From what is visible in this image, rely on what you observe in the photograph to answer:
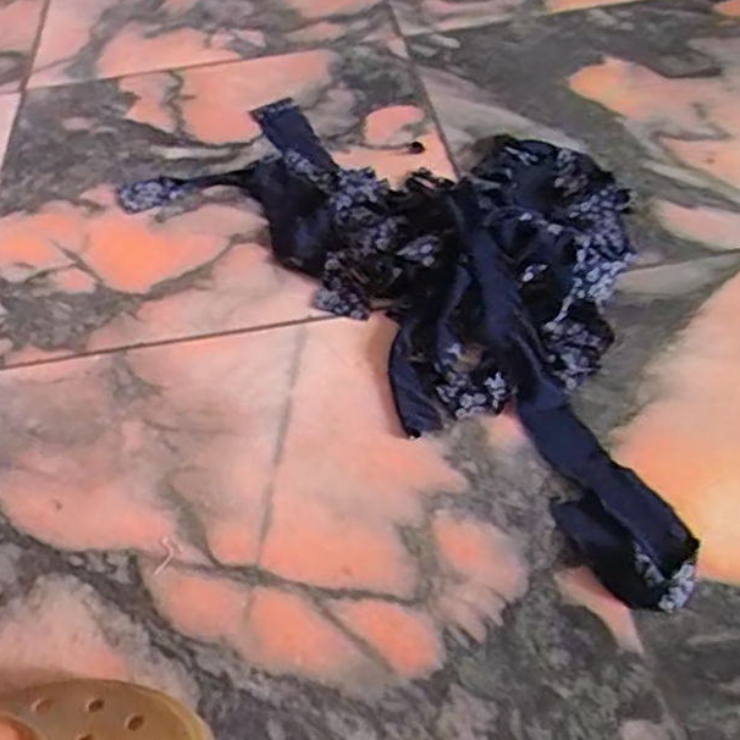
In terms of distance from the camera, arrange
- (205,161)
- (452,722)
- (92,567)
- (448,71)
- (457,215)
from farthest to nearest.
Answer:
(448,71)
(205,161)
(457,215)
(92,567)
(452,722)

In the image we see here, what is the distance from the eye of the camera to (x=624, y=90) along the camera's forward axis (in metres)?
0.720

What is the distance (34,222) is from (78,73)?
0.826 feet

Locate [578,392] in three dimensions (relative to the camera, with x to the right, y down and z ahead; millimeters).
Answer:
(133, 14, 494)

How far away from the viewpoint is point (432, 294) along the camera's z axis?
0.537 m

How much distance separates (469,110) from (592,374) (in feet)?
1.086

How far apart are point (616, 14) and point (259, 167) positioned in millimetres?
442

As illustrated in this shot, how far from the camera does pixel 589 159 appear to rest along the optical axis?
0.648 meters

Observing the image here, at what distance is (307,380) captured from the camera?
1.706 ft

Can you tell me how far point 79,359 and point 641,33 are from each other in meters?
0.642

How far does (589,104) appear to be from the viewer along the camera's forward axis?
714mm

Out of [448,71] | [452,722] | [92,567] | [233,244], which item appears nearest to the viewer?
[452,722]

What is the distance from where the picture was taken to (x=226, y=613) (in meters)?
0.416

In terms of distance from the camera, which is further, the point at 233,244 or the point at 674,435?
the point at 233,244

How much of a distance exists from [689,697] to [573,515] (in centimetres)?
10.7

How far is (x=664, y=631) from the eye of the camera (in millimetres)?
395

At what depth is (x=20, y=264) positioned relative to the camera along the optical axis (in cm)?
61.5

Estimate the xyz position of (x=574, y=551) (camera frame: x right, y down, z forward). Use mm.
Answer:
(113, 100, 425)

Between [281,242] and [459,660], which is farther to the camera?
[281,242]

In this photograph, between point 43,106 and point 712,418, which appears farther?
point 43,106

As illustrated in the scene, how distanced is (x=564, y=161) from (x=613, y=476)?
1.003ft

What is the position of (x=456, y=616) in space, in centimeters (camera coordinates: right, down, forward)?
(4.5, 13.0, 40.7)

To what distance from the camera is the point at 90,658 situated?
1.333 feet
